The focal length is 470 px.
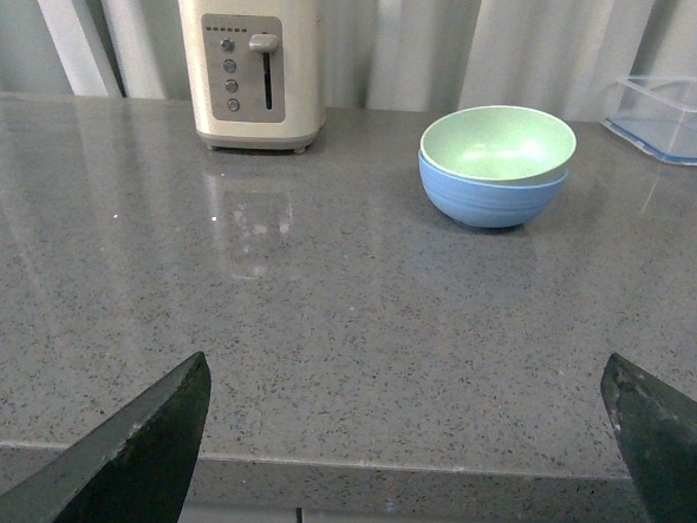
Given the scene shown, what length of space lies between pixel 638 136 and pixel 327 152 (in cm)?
45.5

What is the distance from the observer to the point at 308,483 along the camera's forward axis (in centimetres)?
22.7

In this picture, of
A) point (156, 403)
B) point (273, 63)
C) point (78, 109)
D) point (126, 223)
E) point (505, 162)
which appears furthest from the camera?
point (78, 109)

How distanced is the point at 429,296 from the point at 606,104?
0.627m

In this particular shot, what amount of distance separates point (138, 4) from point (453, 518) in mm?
811

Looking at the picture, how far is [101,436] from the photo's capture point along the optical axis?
72 millimetres

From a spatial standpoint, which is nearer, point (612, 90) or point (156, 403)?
point (156, 403)

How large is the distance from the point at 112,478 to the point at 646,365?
1.012 feet

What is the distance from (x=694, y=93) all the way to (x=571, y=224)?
0.484 meters

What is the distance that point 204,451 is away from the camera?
0.226 metres

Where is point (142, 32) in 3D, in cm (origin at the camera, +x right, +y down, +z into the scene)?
(-32.3, -35.9, 74.7)

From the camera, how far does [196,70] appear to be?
0.526m

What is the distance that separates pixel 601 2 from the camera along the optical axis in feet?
2.266

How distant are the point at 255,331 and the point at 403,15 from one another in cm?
60.6

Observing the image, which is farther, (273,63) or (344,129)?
(344,129)

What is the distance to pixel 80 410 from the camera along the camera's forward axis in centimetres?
24.4

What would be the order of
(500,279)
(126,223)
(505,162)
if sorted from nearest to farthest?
(500,279) → (126,223) → (505,162)

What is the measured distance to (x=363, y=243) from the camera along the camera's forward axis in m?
0.404

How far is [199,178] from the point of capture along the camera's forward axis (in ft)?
1.716

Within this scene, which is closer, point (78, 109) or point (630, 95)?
point (630, 95)

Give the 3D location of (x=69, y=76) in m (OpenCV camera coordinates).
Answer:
(-0.469, -0.311, 0.800)

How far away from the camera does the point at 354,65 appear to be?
787 millimetres

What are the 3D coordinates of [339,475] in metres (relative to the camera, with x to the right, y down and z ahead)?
(-0.004, 0.103, 0.223)
